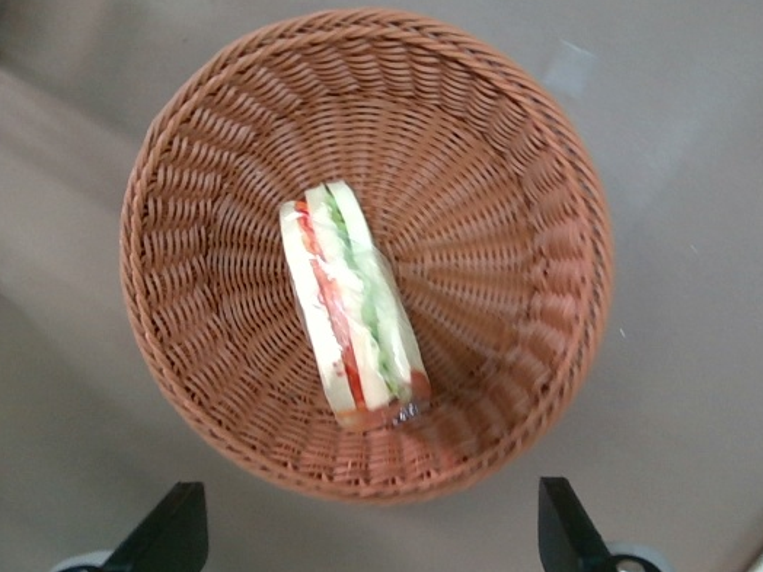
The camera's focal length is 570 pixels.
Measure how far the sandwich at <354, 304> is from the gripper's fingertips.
14.6 centimetres

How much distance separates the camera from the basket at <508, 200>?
36.6 centimetres

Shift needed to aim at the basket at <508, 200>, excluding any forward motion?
Right: 7.7 centimetres, then up: 7.0 centimetres

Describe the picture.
A wrapped sandwich with red and green fillings lies in a round brown wicker basket on a grey surface, with two dark gripper fingers at the bottom edge.

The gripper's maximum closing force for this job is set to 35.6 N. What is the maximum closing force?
The maximum closing force is 35.6 N.

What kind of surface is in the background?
It is a plain, smooth grey surface.

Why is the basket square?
The basket isn't square; it is round.

